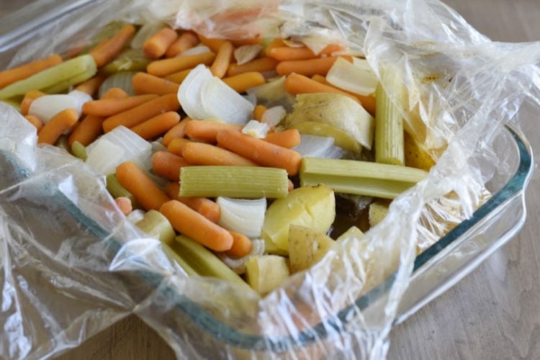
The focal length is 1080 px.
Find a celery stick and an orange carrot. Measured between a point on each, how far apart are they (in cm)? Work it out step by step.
Celery stick: at (360, 176), depth ≈ 70.4 cm
Orange carrot: at (260, 150), depth ≈ 71.0 cm
Gap in the image plane ≈ 6.7 cm
Depth gap = 71.0 − 70.4 = 0.6 cm
Distance = √(gap in the image plane² + depth gap²) = √(6.7² + 0.6²) = 6.7 cm
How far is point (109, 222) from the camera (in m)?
0.648
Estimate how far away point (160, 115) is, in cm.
76.7
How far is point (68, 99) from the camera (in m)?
0.802
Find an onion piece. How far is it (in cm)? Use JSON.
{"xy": [353, 76], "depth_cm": 78.1}
